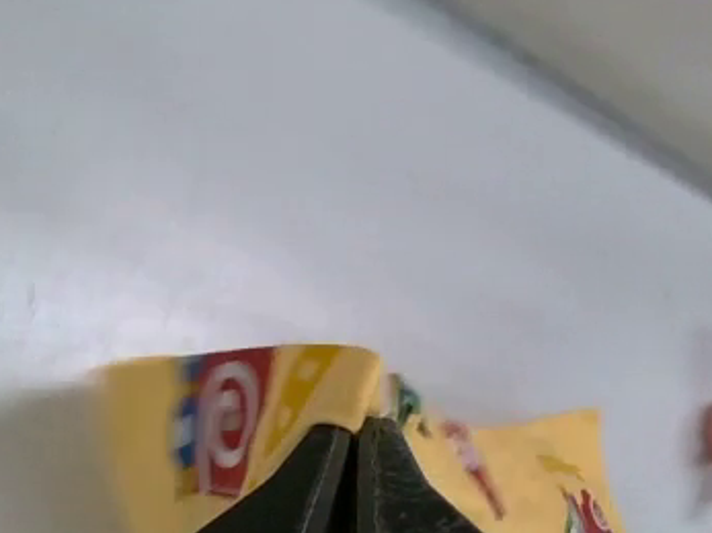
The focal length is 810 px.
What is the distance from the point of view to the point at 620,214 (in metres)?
0.680

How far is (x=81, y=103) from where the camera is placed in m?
0.390

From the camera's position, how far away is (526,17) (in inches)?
23.89

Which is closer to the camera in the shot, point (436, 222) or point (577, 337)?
point (436, 222)

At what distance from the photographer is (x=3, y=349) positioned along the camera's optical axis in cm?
34.3

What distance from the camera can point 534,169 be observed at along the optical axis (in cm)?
61.3

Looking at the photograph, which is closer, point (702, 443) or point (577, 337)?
point (577, 337)

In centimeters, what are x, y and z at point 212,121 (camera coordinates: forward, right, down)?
(43.5, -7.5, -7.5)

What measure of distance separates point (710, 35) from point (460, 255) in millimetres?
270

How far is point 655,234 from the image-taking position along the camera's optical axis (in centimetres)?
71.3

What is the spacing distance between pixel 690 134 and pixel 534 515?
420mm

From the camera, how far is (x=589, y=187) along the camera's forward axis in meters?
0.657

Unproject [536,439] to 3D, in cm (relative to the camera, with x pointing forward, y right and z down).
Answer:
(54.5, 12.6, 12.0)

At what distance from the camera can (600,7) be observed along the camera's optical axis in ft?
1.941

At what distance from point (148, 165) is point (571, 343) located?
34.4 centimetres

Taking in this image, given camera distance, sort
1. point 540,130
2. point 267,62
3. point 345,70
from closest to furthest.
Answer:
point 267,62, point 345,70, point 540,130

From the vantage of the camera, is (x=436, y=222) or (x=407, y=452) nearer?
(x=407, y=452)

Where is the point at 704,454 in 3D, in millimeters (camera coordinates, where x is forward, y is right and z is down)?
(700, 316, 169)

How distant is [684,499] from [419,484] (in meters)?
0.647

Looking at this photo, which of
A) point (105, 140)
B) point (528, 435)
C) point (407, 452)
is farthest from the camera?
point (528, 435)

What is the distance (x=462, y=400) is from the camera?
0.513 m

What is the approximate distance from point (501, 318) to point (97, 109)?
0.295m

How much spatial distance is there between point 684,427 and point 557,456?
19.8cm
